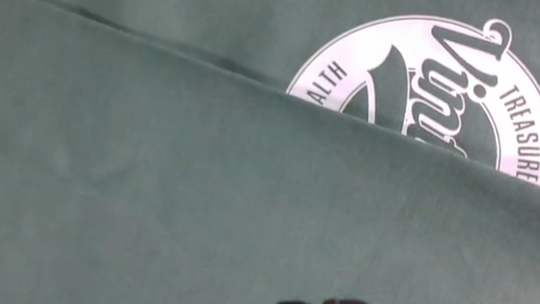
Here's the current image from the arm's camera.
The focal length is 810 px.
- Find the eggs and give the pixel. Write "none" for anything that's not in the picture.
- none
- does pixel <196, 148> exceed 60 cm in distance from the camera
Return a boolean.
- False
